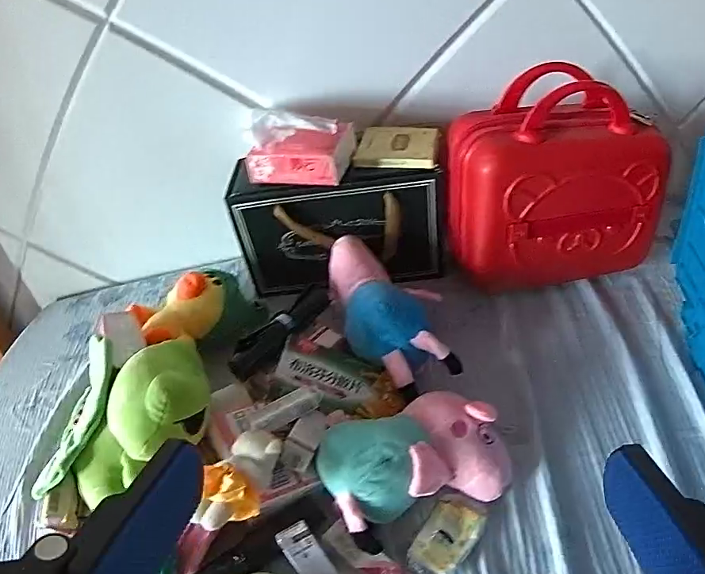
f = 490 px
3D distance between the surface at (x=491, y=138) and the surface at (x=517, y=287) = 8.4 in.
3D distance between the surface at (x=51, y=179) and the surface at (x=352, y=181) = 19.7 in.
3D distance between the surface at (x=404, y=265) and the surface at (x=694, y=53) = 25.0 in.
